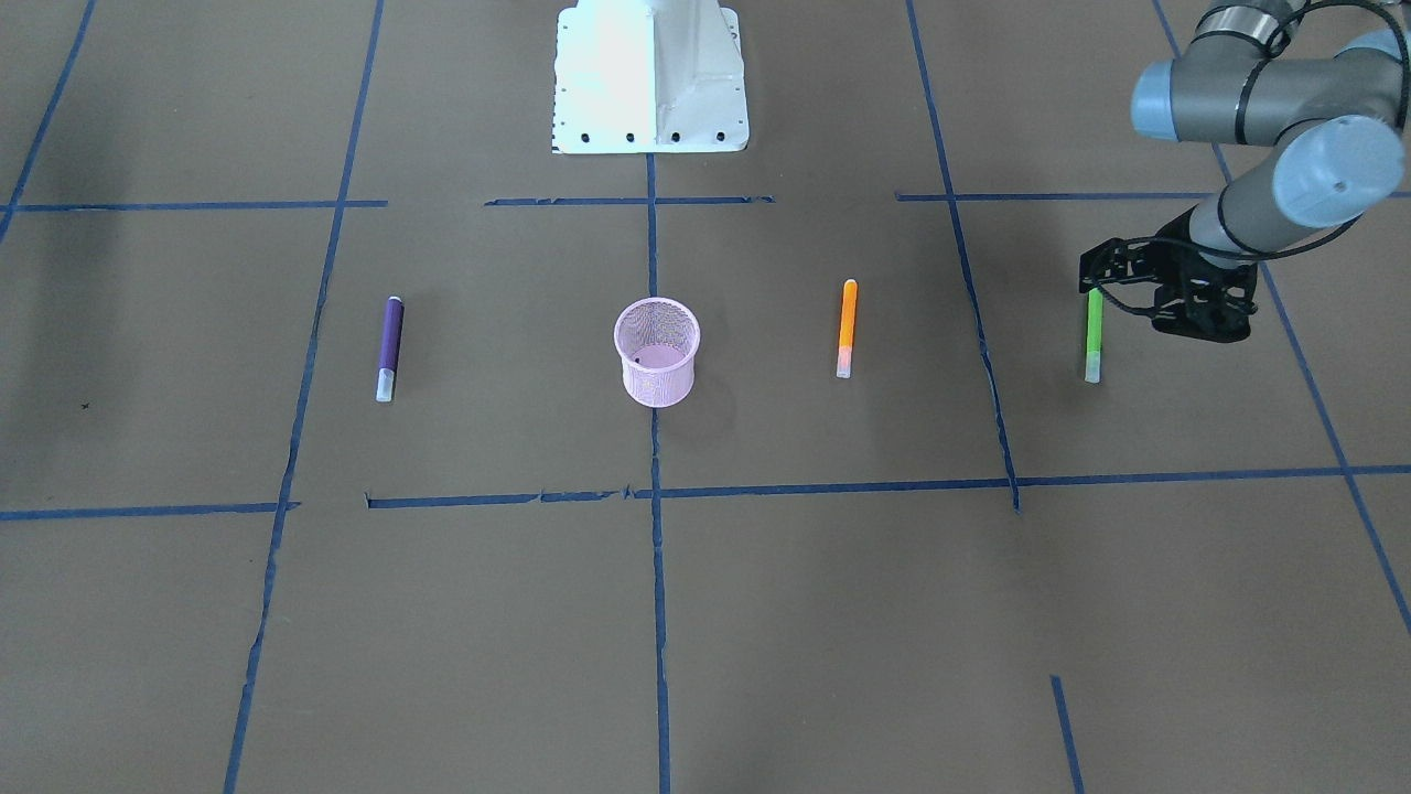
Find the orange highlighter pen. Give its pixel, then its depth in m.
(848, 329), 0.921 m
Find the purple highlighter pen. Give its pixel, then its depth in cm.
(394, 317), 90.0 cm
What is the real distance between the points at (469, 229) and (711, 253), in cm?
30.9
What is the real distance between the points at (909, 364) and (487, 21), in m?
0.79
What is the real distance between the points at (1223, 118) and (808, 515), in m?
0.55
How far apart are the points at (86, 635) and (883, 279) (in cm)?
94.5
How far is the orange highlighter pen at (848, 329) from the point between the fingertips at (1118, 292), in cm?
31.8
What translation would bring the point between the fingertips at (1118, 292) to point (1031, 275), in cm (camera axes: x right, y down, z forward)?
-7.1, -3.3, 7.5
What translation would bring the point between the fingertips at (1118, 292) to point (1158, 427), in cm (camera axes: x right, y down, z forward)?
4.3, 15.8, -0.6
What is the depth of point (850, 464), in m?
0.86
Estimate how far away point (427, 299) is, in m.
0.92
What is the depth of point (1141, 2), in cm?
119.6
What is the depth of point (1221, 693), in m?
0.78
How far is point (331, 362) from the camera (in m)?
0.88
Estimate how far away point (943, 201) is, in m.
1.02
